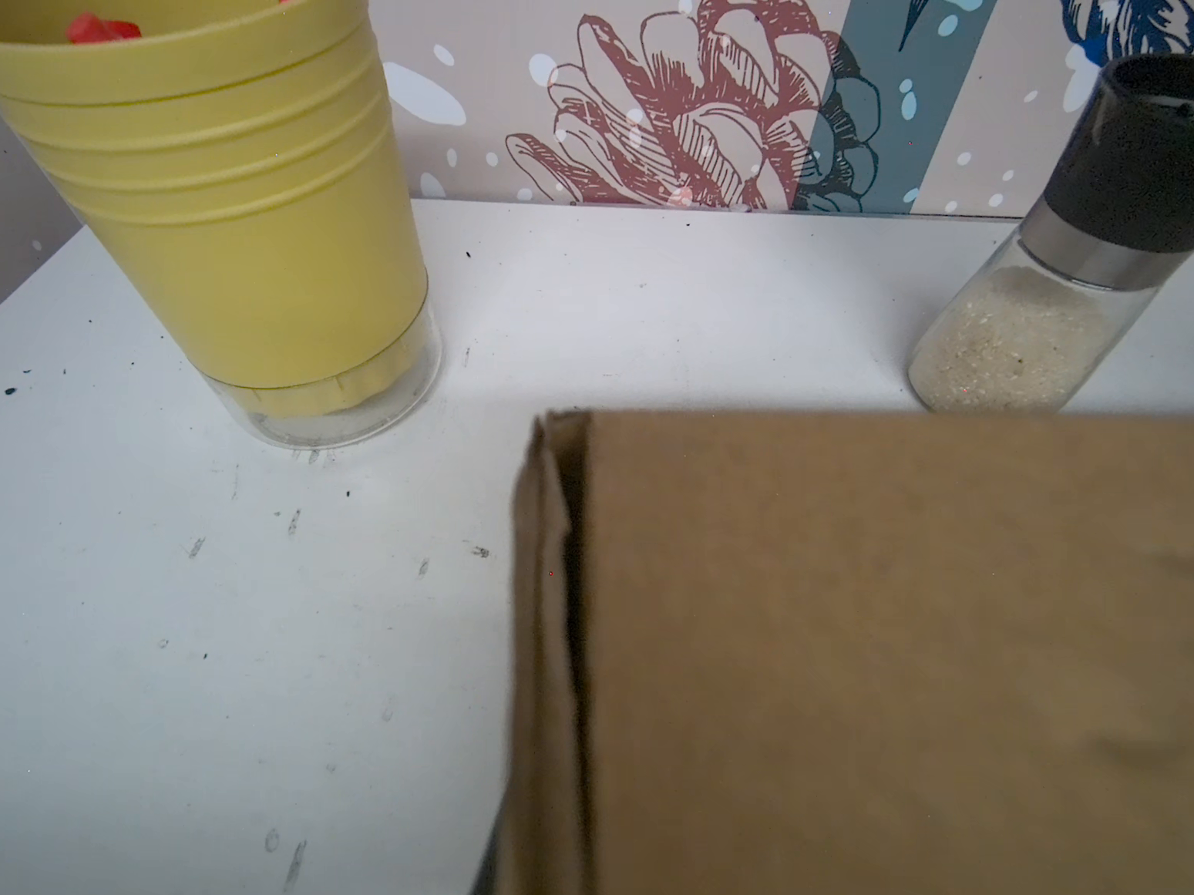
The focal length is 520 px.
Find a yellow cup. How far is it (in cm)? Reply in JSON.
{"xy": [213, 139], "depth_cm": 14.2}
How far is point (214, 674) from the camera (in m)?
0.192
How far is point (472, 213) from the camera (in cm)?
36.8
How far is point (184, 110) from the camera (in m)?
0.136
